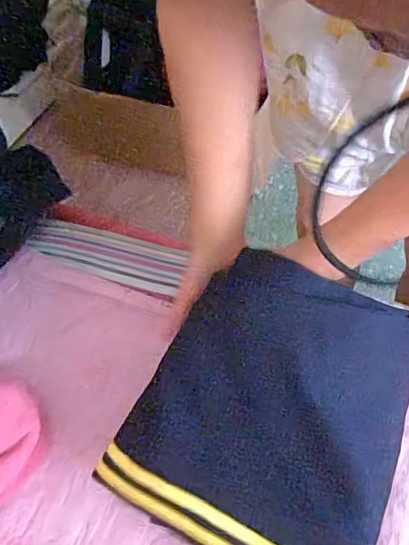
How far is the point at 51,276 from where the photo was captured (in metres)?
0.676

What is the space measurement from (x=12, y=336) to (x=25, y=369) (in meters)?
0.045

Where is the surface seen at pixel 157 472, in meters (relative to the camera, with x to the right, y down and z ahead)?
(-0.039, 0.180, 0.449)

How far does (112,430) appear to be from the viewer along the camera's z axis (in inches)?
22.08

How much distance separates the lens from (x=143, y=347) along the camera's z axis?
601mm

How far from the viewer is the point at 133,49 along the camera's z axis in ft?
4.775

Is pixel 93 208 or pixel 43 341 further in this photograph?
pixel 93 208

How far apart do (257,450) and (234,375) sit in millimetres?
72

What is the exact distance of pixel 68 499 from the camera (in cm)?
52.6

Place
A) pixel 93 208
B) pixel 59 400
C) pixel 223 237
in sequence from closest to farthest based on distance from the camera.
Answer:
pixel 223 237 → pixel 59 400 → pixel 93 208

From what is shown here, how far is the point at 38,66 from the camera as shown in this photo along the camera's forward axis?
1.523 metres

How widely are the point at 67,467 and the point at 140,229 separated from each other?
1075 mm

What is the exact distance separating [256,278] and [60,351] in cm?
27.1

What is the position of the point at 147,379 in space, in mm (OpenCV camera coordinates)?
(-61, 124, 583)

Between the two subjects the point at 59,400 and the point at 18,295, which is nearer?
the point at 59,400

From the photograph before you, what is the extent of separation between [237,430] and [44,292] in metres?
0.329

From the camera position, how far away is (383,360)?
46.1 centimetres

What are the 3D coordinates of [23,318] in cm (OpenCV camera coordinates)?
(-21.0, 5.7, 63.4)

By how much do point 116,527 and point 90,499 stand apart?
0.041 m

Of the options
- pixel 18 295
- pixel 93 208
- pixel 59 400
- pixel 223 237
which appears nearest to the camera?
pixel 223 237

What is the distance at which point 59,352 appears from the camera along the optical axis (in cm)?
61.0

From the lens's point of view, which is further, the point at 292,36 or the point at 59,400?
the point at 59,400

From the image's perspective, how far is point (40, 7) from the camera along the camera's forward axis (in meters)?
1.524
